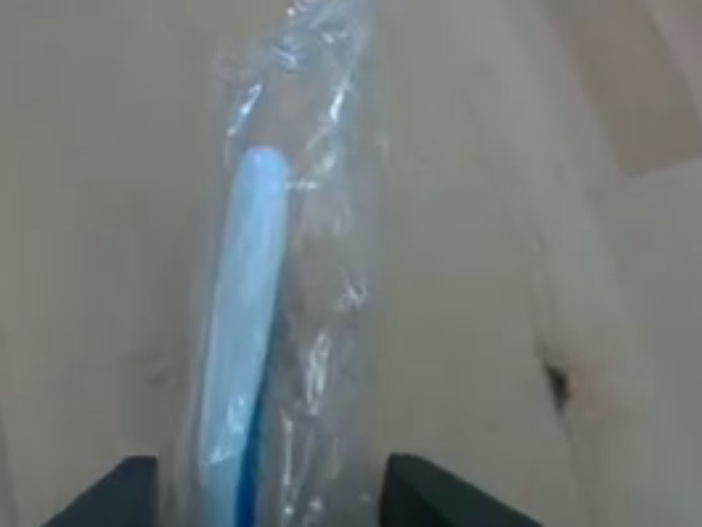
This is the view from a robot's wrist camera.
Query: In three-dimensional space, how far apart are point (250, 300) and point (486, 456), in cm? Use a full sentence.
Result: Measured point to point, point (250, 300) and point (486, 456) are 3.5 cm apart.
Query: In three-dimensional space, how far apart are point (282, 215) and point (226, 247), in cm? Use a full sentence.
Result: Measured point to point, point (282, 215) and point (226, 247) are 0.9 cm apart.
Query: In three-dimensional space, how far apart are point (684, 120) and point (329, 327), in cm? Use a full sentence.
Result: Measured point to point, point (684, 120) and point (329, 327) are 5.5 cm apart.
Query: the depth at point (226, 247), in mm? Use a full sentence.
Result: Measured from the camera, point (226, 247) is 114 mm away.
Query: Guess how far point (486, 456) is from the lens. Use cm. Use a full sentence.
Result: From the lens, point (486, 456) is about 10.9 cm away.
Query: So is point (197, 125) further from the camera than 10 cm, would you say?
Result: yes
